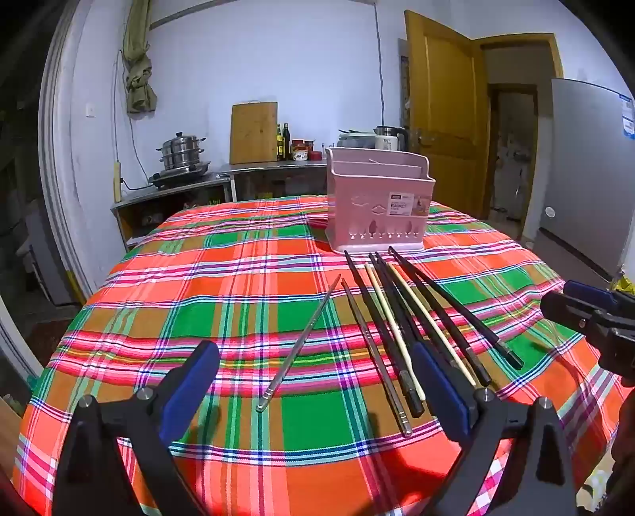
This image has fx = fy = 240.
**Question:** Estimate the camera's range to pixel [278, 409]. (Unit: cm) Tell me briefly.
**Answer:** Pixel [278, 409] is at a depth of 14.5 cm.

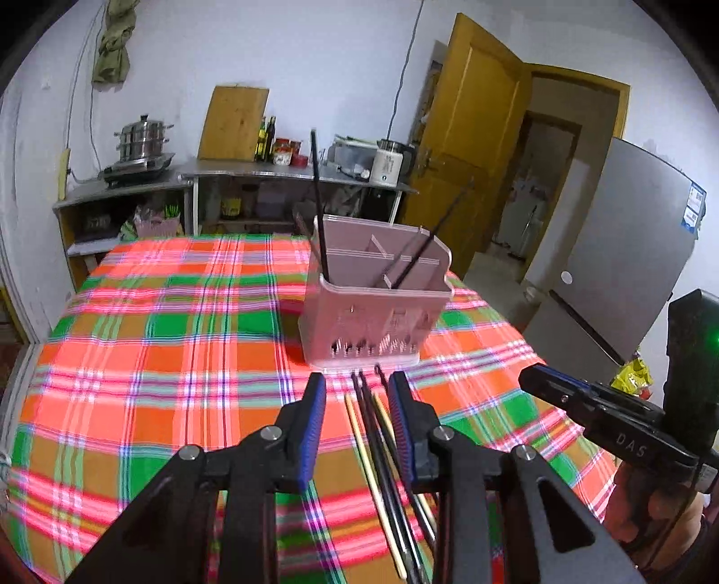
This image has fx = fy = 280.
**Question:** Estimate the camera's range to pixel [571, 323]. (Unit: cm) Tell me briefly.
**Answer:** Pixel [571, 323] is at a depth of 87.0 cm.

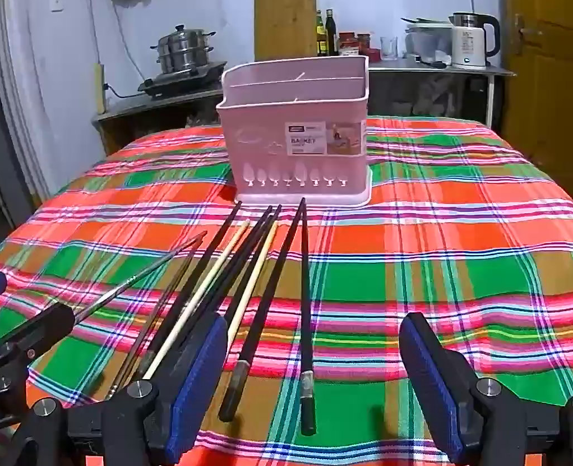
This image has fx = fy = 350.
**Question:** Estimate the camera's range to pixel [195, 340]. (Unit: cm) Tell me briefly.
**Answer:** Pixel [195, 340] is at a depth of 9.7 cm.

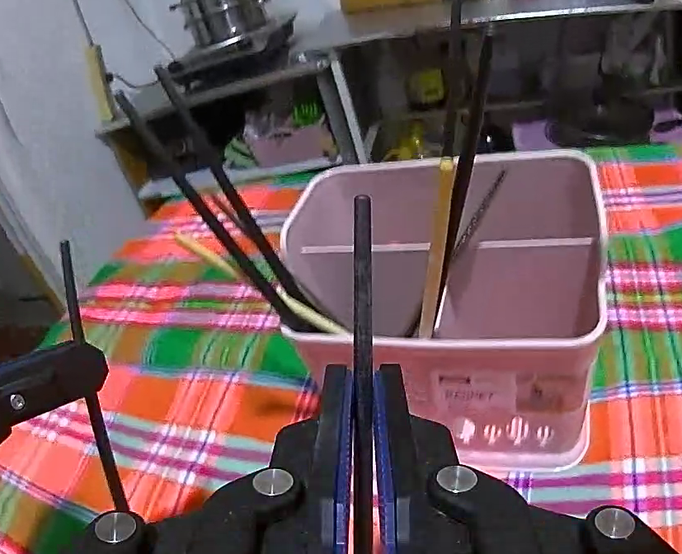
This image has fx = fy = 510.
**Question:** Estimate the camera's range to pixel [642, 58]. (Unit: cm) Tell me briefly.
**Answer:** Pixel [642, 58] is at a depth of 121.3 cm.

